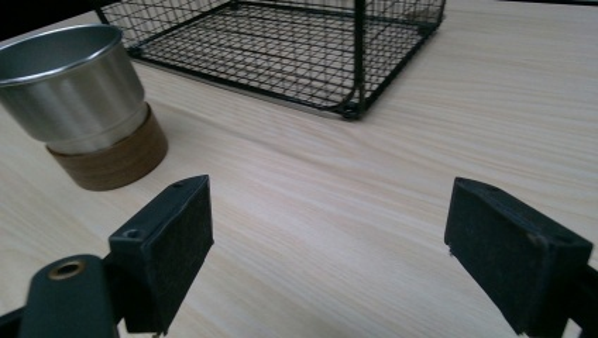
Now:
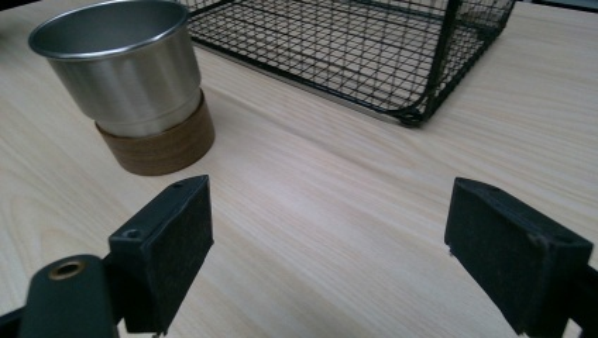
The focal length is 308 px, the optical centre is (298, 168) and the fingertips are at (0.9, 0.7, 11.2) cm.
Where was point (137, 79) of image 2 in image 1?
[77, 97]
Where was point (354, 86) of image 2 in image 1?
[297, 88]
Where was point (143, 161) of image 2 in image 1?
[95, 176]
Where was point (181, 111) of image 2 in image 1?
[127, 125]
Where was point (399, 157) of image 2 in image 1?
[339, 148]
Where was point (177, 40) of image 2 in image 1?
[111, 58]
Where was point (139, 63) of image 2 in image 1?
[77, 82]
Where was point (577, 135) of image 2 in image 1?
[505, 113]
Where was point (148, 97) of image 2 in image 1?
[91, 113]
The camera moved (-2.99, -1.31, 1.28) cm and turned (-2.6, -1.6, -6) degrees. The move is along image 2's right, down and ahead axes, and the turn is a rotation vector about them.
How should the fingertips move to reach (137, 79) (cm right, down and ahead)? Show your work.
In image 1: (77, 97)
Lens distortion: small
With the camera's turn undone = (77, 97) rotated by (2.6, 1.6, 6) degrees = (96, 61)
Parallax in x = 96 - 137 = -41 px
Pixels from centre = 96 - 298 = -202 px
Depth = (focal length * move right - pixels from centre * move ahead) / parallax = (308 * (-2.99) - (-202) * 1.28) / (-41) = (-920.92 - (-258.56)) / (-41) = -662.36 / (-41) = 16.2 cm
Right of the camera = (x - centre x) * depth / focal length = (137 - 298) * 16.2 / 308 = -8.5 cm
Down from the camera = (y - centre y) * depth / focal length = (79 - 168) * 16.2 / 308 = -4.7 cm
Offset = (right, down, depth) - fingertips = (-8.5, -4.7, 16.2) - (0.9, 0.7, 11.2) = (-9.4, -5.4, 5.0) cm
Between the fingers? no
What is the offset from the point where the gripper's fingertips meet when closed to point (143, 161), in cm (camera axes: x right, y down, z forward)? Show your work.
In image 1: (95, 176)
Lens distortion: small
With the camera's turn undone = (95, 176) rotated by (2.6, 1.6, 6) degrees = (108, 142)
Parallax in x = 108 - 143 = -35 px
Pixels from centre = 108 - 298 = -190 px
Depth = (focal length * move right - pixels from centre * move ahead) / parallax = (308 * (-2.99) - (-190) * 1.28) / (-35) = (-920.92 - (-243.2)) / (-35) = -677.72 / (-35) = 19.4 cm
Right of the camera = (x - centre x) * depth / focal length = (143 - 298) * 19.4 / 308 = -9.8 cm
Down from the camera = (y - centre y) * depth / focal length = (161 - 168) * 19.4 / 308 = -0.4 cm
Offset = (right, down, depth) - fingertips = (-9.8, -0.4, 19.4) - (0.9, 0.7, 11.2) = (-10.7, -1.1, 8.2) cm
Between the fingers? no
